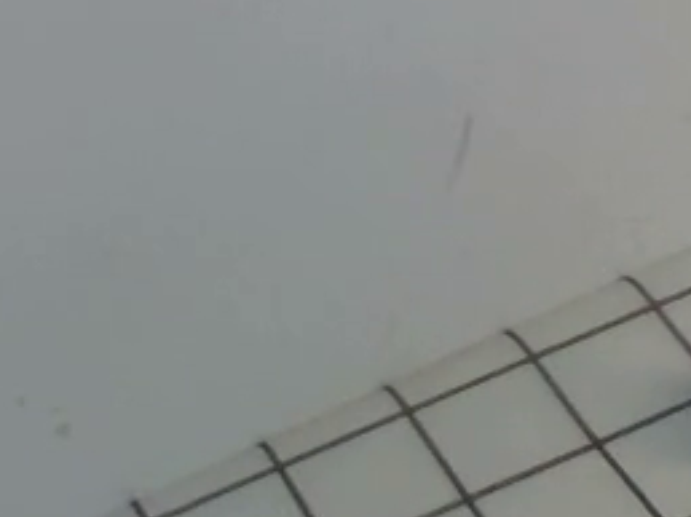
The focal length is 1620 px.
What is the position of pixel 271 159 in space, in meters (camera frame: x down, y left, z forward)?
(-0.028, 0.021, 0.470)

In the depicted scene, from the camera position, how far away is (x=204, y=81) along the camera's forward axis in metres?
0.442

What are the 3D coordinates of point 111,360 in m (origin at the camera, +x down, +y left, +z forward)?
(0.030, 0.070, 0.483)

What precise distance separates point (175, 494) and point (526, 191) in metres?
0.150

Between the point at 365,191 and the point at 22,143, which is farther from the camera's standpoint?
the point at 365,191

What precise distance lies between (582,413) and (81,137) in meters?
0.204

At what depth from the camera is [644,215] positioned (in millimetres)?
565

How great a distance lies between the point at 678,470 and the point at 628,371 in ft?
0.155

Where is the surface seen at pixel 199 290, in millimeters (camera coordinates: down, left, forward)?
(9, 43, 485)

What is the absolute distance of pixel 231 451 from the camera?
1.747ft

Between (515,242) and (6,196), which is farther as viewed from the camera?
(515,242)

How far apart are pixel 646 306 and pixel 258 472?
0.494 feet

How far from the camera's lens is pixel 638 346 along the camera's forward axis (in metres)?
0.566

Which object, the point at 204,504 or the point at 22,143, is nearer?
the point at 22,143

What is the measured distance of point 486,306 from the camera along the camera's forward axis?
1.811 feet

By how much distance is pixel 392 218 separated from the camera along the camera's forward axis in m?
0.507

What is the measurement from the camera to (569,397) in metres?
0.550

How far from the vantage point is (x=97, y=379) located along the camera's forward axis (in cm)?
48.5

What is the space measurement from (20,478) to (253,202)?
113mm

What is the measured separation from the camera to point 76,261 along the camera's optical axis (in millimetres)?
455

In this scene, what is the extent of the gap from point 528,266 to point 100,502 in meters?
0.163
